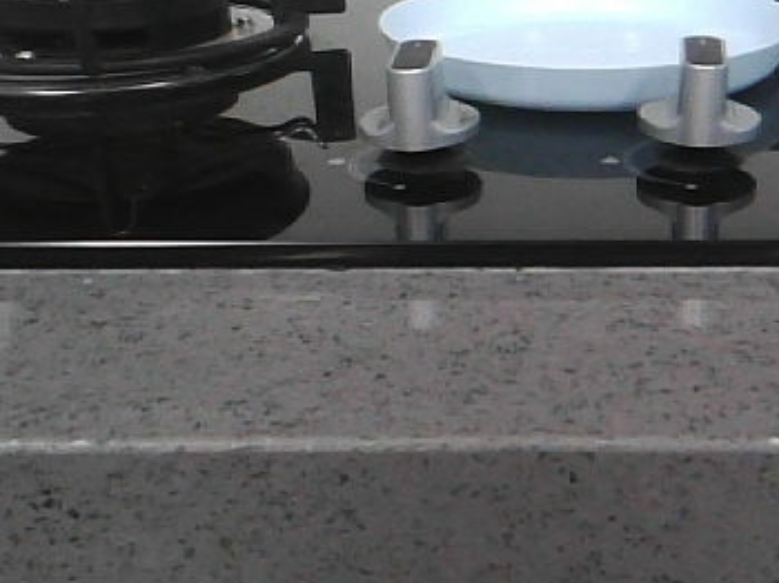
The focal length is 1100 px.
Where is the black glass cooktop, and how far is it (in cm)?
(544, 188), 86.1 cm
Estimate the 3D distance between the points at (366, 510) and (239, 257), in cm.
10.5
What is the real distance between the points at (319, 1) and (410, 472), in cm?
36.5
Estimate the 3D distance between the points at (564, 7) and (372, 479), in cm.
37.8
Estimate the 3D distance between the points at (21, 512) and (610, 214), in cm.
64.8
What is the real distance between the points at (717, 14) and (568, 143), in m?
0.159
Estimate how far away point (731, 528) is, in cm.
24.0
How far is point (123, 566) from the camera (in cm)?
24.7
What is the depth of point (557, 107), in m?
0.416
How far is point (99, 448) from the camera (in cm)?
23.6
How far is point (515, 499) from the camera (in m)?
0.238
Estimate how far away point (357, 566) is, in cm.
24.6
